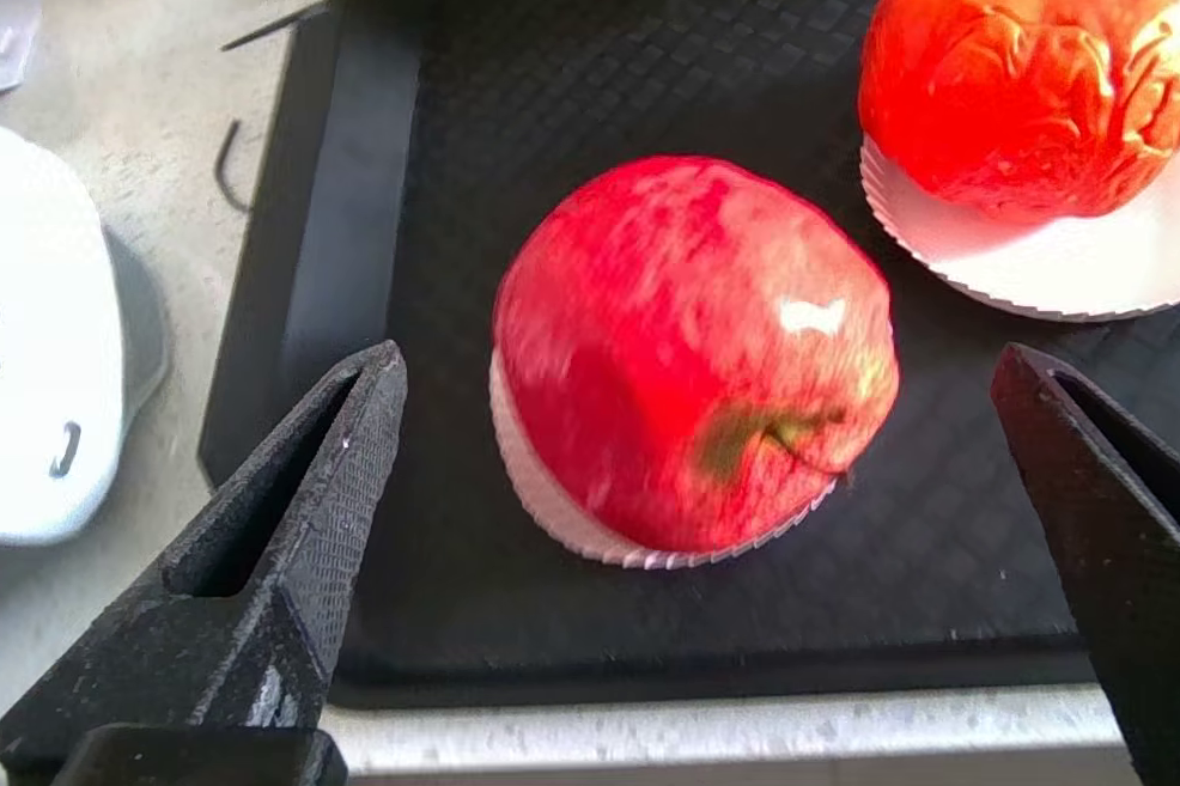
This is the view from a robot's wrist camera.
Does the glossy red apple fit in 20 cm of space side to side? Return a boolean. True
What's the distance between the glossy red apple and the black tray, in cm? About 9.7 cm.
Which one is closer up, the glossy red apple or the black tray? The glossy red apple.
